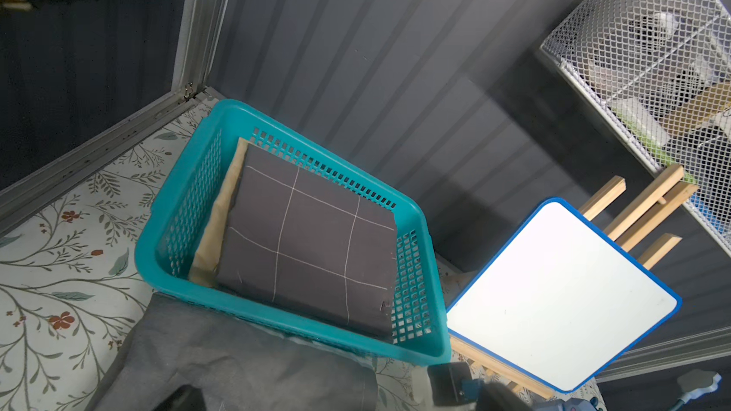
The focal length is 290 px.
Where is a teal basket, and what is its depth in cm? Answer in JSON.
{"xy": [170, 237], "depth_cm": 26.2}
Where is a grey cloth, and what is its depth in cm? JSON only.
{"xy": [308, 254], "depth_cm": 36.9}
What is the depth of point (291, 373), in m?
0.314
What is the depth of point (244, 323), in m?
0.309
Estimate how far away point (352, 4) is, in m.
0.435
